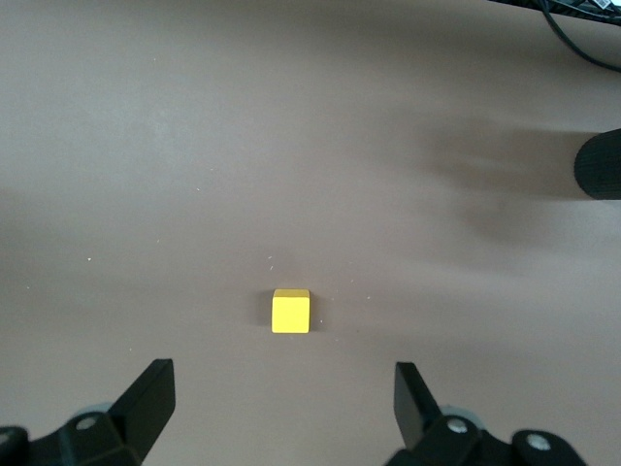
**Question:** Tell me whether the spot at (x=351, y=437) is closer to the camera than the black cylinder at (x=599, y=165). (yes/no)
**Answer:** no

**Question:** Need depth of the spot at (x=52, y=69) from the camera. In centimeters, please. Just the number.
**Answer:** 52.2

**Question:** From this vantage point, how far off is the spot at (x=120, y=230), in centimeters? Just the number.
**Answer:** 54.3

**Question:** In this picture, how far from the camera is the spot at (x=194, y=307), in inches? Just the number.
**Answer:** 21.8

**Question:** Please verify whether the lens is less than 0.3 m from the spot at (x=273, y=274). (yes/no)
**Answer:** no

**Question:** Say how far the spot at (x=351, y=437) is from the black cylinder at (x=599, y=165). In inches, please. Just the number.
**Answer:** 20.2

